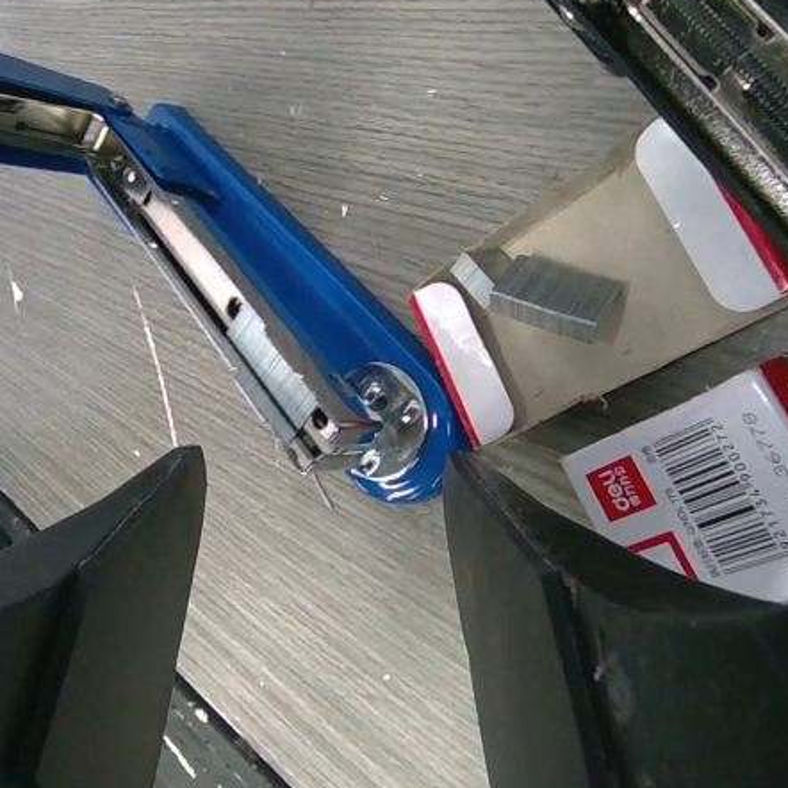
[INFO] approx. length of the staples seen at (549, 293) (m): 0.024
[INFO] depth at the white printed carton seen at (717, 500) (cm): 11.9
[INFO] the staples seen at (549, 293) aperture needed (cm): 1.5
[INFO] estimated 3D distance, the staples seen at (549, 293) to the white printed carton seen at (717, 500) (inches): 1.9
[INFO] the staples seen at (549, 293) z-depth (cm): 13.7
